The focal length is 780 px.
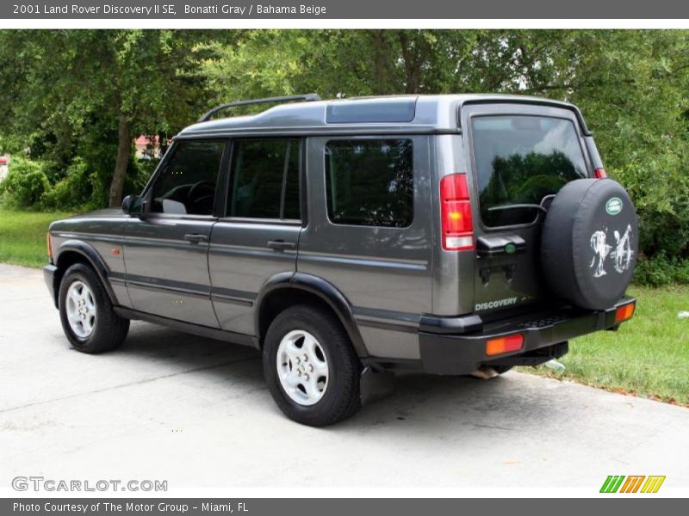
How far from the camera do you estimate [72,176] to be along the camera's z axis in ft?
93.8

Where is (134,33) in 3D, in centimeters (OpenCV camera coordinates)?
(-326, -349, 1205)

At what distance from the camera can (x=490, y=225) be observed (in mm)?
4422

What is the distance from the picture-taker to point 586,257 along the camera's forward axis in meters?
4.47

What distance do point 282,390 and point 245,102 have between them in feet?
7.31

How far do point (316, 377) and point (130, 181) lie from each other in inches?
885

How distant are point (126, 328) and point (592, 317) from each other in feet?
13.2

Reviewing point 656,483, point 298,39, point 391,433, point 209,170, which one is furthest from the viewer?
point 298,39

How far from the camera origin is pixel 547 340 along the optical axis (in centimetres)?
450

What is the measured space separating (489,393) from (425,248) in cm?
181

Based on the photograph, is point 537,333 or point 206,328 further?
point 206,328

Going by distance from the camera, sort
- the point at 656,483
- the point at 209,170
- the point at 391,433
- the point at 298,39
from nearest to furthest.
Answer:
the point at 656,483 → the point at 391,433 → the point at 209,170 → the point at 298,39

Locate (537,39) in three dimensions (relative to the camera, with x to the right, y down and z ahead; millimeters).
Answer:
(2647, -2988, 10617)

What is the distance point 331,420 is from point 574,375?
85.9 inches

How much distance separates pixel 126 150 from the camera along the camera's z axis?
61.7ft

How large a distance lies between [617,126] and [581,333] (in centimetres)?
613

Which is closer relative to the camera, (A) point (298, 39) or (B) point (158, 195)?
(B) point (158, 195)

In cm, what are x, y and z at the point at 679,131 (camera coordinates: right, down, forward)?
(460, -175, 1066)

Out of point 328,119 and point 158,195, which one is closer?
point 328,119

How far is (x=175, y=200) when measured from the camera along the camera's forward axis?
19.6ft

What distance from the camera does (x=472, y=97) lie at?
4.45m

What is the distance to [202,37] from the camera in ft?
45.2

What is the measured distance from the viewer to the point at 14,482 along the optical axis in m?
4.15
